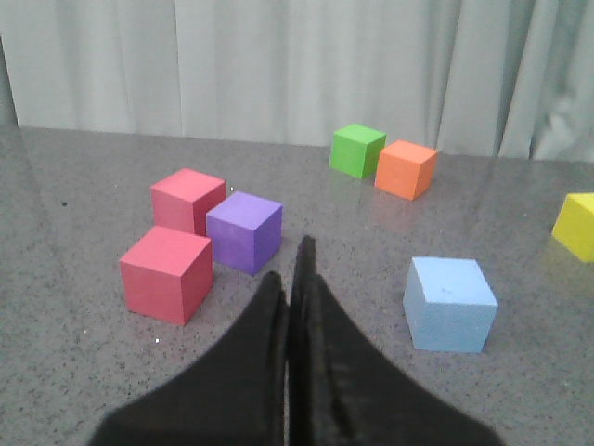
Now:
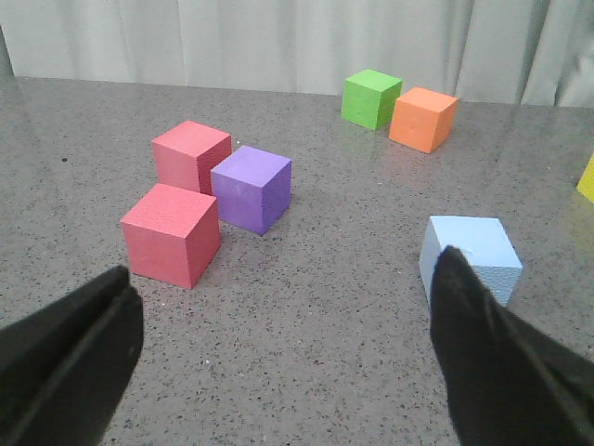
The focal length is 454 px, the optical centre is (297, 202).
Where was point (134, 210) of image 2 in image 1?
[131, 250]
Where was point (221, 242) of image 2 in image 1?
[214, 281]
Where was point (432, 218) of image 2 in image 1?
[413, 260]
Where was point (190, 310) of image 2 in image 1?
[183, 346]
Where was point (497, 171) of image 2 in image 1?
[477, 218]
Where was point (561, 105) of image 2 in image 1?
[535, 158]
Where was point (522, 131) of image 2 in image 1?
[500, 181]
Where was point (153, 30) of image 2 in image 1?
[154, 85]
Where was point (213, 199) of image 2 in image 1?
[208, 241]
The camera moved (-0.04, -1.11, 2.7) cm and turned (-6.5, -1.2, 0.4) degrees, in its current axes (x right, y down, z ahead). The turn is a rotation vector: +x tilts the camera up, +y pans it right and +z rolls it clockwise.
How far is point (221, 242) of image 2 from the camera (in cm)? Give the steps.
In image 1: (214, 281)
Lens distortion: small
Without the rotation = (214, 281) rotated by (6.5, 1.2, -0.4) degrees = (225, 229)
Shift in y = 229 − 242 = -13 px
Pixels from centre = 229 − 202 = 27 px
Depth = (focal length × move down − pixels from centre × move ahead) / shift = (454 × (-1.11) − 27 × 2.7) / (-13) = (-503.94 − 72.9) / (-13) = -576.84 / (-13) = 44.4 cm
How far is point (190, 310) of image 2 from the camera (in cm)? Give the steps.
In image 1: (183, 346)
Lens distortion: small
Without the rotation = (183, 346) rotated by (6.5, 1.2, -0.4) degrees = (197, 291)
Shift in y = 291 − 310 = -19 px
Pixels from centre = 291 − 202 = 89 px
Depth = (focal length × move down − pixels from centre × move ahead) / shift = (454 × (-1.11) − 89 × 2.7) / (-19) = (-503.94 − 240.3) / (-19) = -744.24 / (-19) = 39.2 cm
